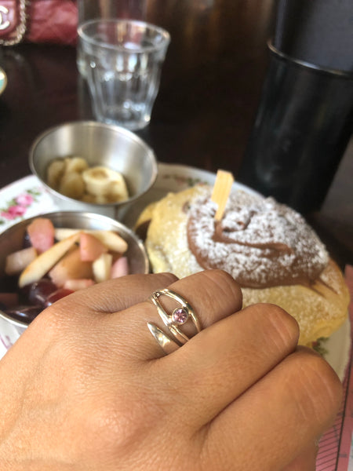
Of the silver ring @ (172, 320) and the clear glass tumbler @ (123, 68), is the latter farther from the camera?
Yes

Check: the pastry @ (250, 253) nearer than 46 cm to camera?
Yes

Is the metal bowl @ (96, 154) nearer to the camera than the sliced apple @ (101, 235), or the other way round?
The sliced apple

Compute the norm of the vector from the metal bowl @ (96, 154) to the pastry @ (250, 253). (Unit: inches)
Approximately 5.9 in

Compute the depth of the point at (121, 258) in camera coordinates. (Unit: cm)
Approximately 31.5 cm

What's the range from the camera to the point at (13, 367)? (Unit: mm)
Approximately 211 mm

